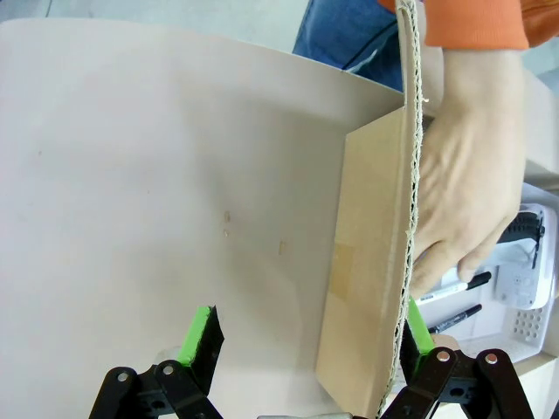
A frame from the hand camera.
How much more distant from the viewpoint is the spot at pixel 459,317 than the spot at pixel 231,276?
6.3 centimeters
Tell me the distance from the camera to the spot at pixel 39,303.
22.7 centimeters
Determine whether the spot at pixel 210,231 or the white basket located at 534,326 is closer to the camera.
the spot at pixel 210,231
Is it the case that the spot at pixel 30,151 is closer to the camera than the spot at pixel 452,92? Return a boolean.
false
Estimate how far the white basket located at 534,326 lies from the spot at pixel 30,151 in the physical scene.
63.6 centimeters
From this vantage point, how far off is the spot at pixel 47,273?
23.0 centimeters
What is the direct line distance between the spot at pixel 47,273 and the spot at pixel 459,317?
45.5 centimeters
